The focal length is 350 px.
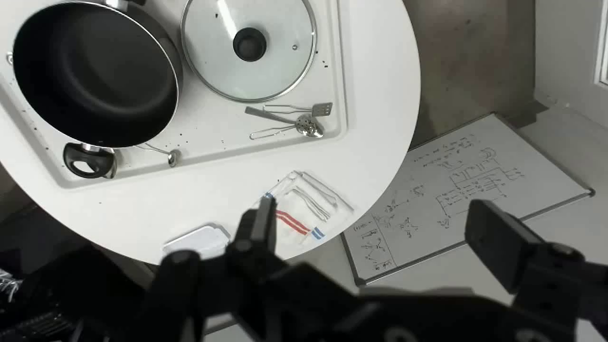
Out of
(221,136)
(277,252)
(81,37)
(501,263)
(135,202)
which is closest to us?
(501,263)

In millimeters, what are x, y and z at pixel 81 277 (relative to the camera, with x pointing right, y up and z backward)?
(-1008, -474, -1573)

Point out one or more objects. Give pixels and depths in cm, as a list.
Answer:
- lid [278,57]: 66.6 cm
- pot [97,76]: 64.9 cm

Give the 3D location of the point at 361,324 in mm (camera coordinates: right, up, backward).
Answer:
(12, -33, -76)

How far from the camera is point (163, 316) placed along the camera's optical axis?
87 mm

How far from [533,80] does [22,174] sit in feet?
6.026

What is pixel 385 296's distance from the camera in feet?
0.323

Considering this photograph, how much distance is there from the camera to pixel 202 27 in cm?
62.4

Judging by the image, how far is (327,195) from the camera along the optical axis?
83.9 centimetres

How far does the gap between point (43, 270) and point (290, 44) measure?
154.4cm

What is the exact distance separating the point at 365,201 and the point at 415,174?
70.1 centimetres

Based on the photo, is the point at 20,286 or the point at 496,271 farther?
the point at 20,286

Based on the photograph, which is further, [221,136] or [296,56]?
[221,136]

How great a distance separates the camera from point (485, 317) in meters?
0.089

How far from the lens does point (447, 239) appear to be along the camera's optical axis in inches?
48.34

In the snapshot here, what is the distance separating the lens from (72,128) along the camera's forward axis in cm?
61.5

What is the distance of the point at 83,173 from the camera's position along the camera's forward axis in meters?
0.628

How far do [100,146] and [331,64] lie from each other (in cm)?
44.5
